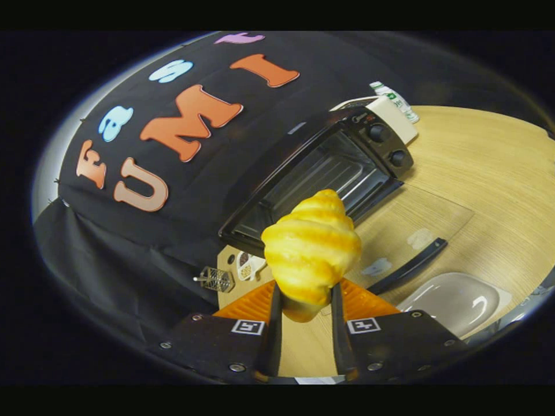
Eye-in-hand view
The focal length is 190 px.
Measure the straight-line distance from the golden-yellow croissant at pixel [310, 251] to the point at [343, 327]. Answer in millimetres. Say it as you would aloud.
fifty-nine millimetres
Measure the straight-line distance from the point at [378, 322] to the point at [421, 214]. Answer in millimetres. Say it as you would aloud.
two hundred sixty-seven millimetres
Measure the straight-line distance from the point at [302, 233] to the point at [367, 253]. Answer in millimetres. Say it as you would aloud.
two hundred thirty-seven millimetres
Measure the straight-line distance from the point at [290, 345] to the point at [243, 248]. Answer in millimetres. Say it as you would aloud.
two hundred sixty-two millimetres
depth from camera for the point at [302, 233]
Answer in millimetres. Say it as you would aloud.
one hundred twenty millimetres
Which lies at a shorter distance from the camera: the golden-yellow croissant at pixel [310, 251] or the point at [367, 253]?
the golden-yellow croissant at pixel [310, 251]
From where this photo was taken, how far away is the point at [243, 248] (millimetres)? Say it as you would aloud.
three hundred forty-nine millimetres
